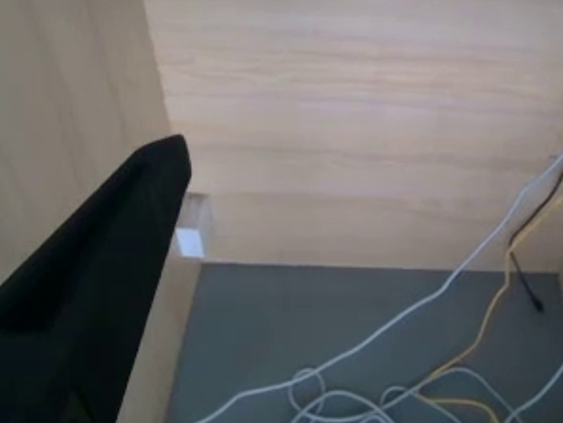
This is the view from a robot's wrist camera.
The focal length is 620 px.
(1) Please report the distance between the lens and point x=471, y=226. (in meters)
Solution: 1.102 m
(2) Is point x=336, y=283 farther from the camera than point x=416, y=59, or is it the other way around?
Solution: point x=336, y=283
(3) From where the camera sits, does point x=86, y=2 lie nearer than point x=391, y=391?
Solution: yes
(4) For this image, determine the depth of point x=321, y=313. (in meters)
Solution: 1.156 m
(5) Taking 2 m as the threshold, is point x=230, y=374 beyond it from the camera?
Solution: no
